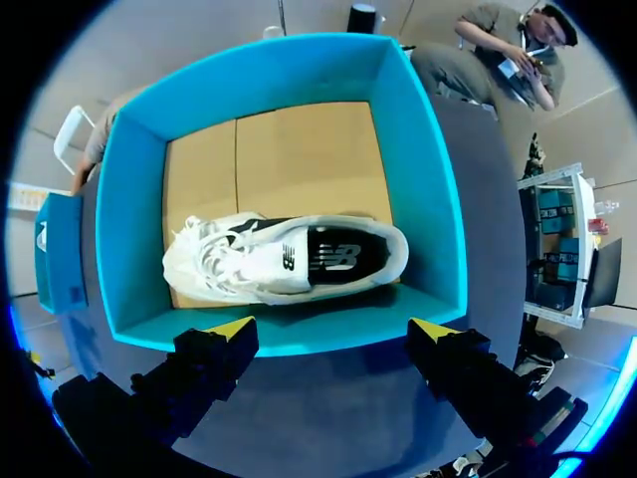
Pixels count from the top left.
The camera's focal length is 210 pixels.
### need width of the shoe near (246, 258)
7.2 cm

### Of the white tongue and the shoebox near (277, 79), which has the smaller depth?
the white tongue

